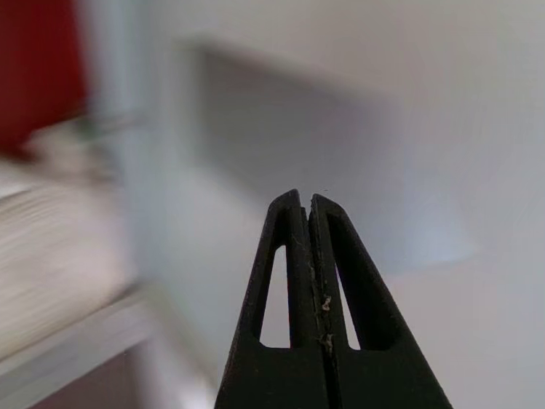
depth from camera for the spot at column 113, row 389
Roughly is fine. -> approx. 28 inches
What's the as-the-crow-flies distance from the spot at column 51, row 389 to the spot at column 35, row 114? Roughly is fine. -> approx. 14 inches
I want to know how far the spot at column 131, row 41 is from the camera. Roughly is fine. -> approx. 19 inches
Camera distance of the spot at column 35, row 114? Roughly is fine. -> approx. 25 inches
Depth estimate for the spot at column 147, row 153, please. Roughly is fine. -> approx. 22 inches
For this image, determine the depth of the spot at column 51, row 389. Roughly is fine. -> approx. 24 inches
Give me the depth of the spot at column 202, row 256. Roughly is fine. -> approx. 21 inches
